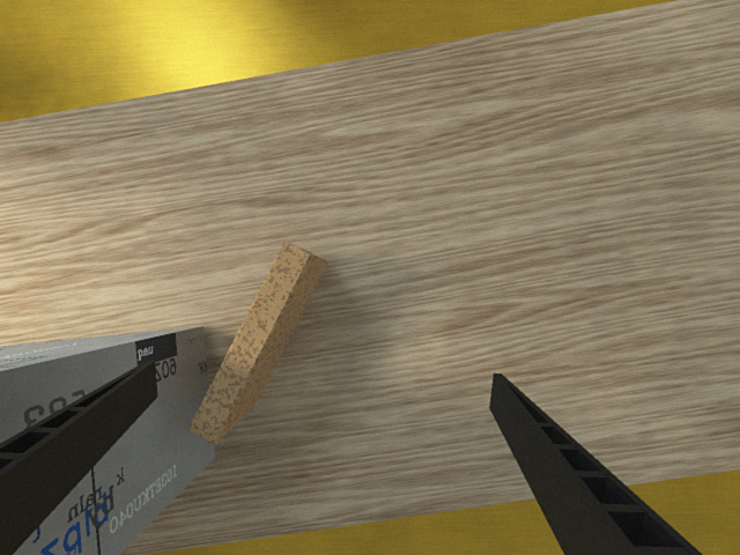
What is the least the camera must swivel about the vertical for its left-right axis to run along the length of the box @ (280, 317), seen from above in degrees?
63

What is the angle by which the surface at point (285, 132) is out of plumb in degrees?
90

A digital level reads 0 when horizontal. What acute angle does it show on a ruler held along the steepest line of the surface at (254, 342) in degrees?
0

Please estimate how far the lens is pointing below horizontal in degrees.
88

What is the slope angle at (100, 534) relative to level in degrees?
90

